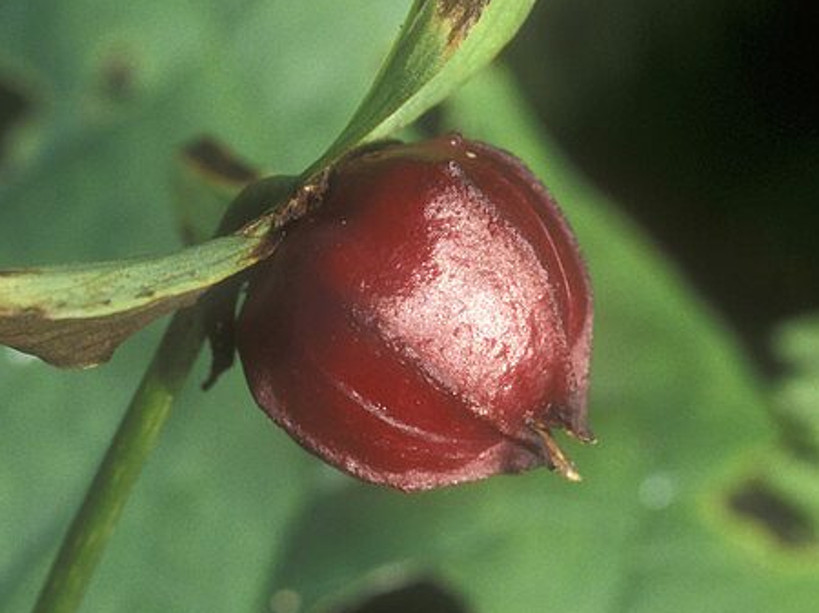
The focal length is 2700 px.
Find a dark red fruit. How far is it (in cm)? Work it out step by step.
Position in the image: (423, 317)
Endpoints: (262, 406), (574, 237)
Size in the image = √((574 − 262)² + (406 − 237)²) = 355 px
True size ≈ 1.8 cm
Distance from the camera = focal length × true size / size in the image = 2700 × 1.8 / 355 = 13.7 cm
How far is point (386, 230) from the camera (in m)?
0.134
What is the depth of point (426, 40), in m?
0.130
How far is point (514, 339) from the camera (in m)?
0.136
